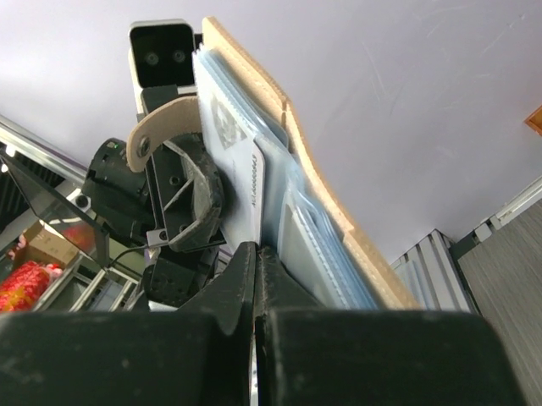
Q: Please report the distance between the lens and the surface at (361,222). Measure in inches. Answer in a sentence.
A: Along the camera's viewing axis, the surface at (361,222) is 27.2 in out.
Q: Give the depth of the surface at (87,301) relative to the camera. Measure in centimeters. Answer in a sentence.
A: The z-distance from the camera to the surface at (87,301) is 377.9 cm.
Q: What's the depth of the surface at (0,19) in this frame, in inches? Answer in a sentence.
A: The z-distance from the camera to the surface at (0,19) is 22.0 in.
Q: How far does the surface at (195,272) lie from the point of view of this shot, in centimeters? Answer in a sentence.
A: The estimated depth of the surface at (195,272) from the camera is 32.2 cm.
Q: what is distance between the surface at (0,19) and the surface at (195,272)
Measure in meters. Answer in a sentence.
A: Measured in 3D, the distance from the surface at (0,19) to the surface at (195,272) is 0.553 m.
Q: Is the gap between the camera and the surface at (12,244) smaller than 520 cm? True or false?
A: true
